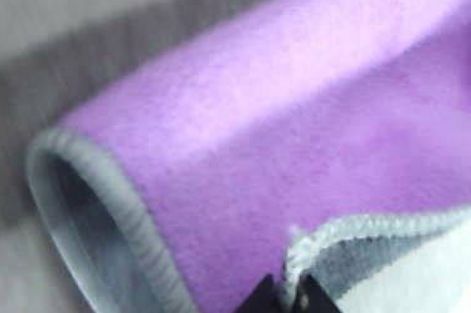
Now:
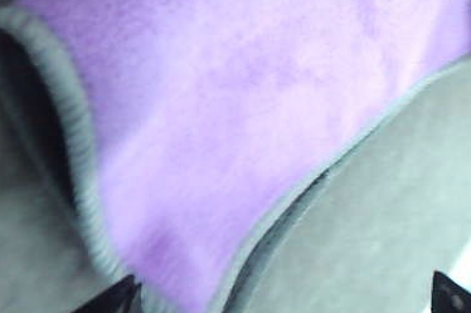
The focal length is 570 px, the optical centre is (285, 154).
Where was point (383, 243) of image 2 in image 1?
[383, 307]
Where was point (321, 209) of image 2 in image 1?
hidden
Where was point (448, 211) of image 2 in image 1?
[445, 269]
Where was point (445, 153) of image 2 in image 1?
hidden
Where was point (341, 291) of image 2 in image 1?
out of view
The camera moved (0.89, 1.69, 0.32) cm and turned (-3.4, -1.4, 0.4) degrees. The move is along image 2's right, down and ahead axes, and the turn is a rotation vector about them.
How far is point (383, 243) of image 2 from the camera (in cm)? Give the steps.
Same point in image 1: (383, 307)
Lens distortion: small
With the camera's turn undone = (383, 307) rotated by (3.4, 1.4, -0.4) degrees = (397, 271)
Parallax in y = 271 - 243 = 28 px
Pixels from centre = 271 - 154 = 117 px
Depth = (focal length * move down - pixels from centre * move ahead) / parallax = (570 * 1.69 - 117 * 0.32) / 28 = (963.3 - 37.44) / 28 = 925.86 / 28 = 33.1 cm
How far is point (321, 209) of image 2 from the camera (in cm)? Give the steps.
Same point in image 1: hidden, so can't triangulate
Estimated depth: about 25.9 cm
